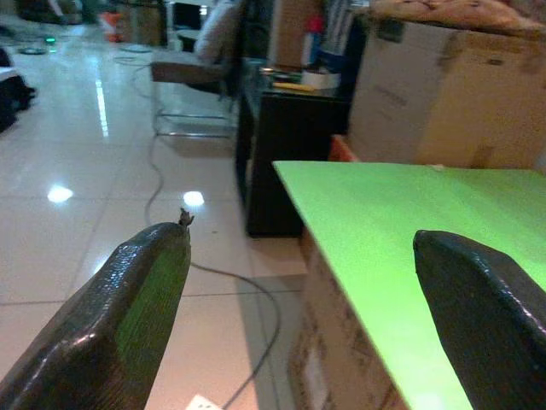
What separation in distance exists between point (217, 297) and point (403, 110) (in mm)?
690

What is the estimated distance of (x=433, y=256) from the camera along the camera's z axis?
9.0 cm

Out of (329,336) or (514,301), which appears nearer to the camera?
(514,301)

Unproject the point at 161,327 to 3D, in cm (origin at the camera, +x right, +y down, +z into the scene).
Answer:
(-2.7, 2.8, 7.9)

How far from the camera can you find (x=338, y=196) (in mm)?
523

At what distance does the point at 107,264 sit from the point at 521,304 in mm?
81

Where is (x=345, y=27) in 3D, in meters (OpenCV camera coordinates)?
(0.218, -0.573, 1.109)

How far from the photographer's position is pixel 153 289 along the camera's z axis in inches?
2.88

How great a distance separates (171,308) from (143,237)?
0.063ft

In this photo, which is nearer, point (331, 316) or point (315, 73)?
point (331, 316)

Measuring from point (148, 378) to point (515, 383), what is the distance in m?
0.071

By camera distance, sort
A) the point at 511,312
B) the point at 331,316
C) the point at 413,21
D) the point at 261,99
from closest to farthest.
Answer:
the point at 511,312
the point at 331,316
the point at 413,21
the point at 261,99

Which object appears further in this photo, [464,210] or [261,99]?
[261,99]

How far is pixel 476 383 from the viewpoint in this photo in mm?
73

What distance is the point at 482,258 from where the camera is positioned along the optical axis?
0.074 metres

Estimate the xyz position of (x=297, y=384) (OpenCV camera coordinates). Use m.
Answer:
(0.044, 0.400, 0.772)

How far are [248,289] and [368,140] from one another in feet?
1.785

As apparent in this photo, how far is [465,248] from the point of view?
0.079 metres

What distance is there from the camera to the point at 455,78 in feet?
2.023

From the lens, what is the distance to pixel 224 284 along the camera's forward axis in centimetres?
103.3

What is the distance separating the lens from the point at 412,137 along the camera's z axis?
700mm

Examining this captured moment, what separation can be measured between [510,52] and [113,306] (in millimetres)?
764

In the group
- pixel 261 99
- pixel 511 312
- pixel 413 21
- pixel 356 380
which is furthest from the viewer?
pixel 261 99
